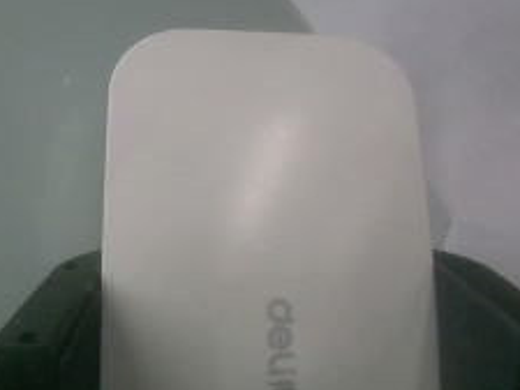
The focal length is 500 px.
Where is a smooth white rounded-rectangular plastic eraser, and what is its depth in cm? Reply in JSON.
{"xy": [269, 356], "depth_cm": 7.9}
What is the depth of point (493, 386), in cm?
7.0
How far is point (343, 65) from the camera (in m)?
0.096
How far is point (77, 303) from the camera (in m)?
0.076
